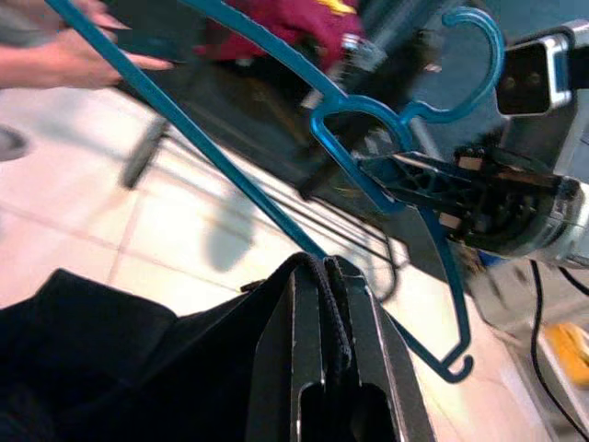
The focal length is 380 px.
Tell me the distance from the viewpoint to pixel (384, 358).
6.8 centimetres

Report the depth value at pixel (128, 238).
90.6 centimetres

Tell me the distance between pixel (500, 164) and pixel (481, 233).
3.9 centimetres

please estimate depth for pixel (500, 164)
20.7 centimetres

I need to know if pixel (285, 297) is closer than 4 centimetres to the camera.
No

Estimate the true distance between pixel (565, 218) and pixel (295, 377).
18.6 centimetres

